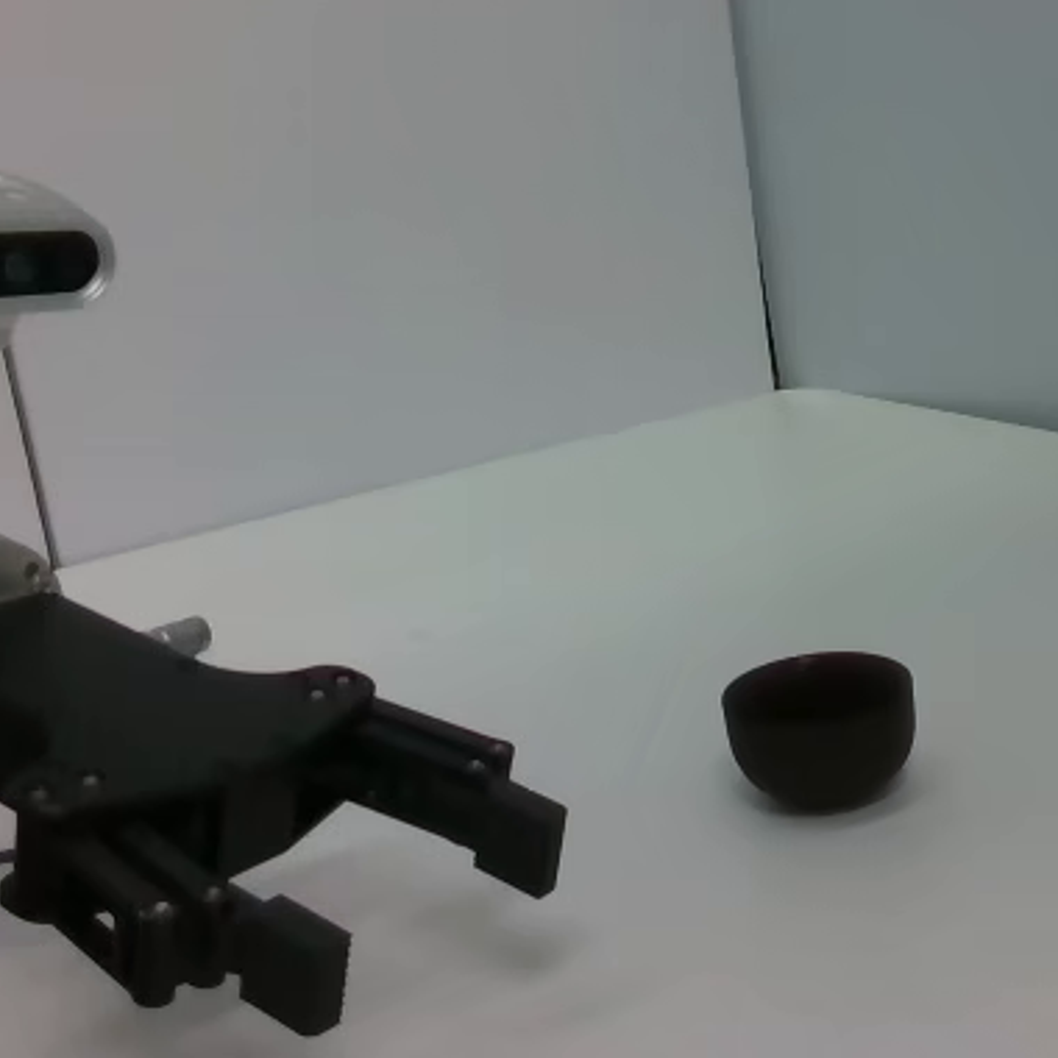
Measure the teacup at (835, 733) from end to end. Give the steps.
Physical span ~ 4.9 cm
Edge pixels: (728, 733), (914, 733)
Span in pixels = 914 - 728 = 186 px
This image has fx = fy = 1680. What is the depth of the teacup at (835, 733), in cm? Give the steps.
Distance from the camera = focal length * physical span / span in pixels = 1680 * 4.9 / 186 = 44.3 cm
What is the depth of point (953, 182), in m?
0.834
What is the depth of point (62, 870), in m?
0.328
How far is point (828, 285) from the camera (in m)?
0.937
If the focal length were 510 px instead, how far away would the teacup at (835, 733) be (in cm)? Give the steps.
Distance from the camera = focal length * physical span / span in pixels = 510 * 4.9 / 186 = 13.4 cm
